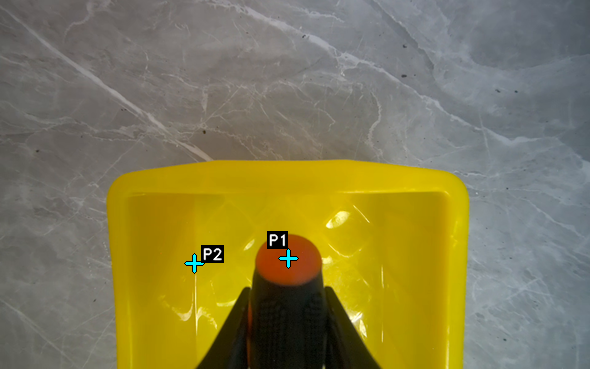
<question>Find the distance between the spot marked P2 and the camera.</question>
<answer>Roughly 17.3cm</answer>
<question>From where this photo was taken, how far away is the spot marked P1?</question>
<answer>Roughly 6.6cm</answer>
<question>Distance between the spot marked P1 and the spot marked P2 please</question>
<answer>Roughly 14.0cm</answer>
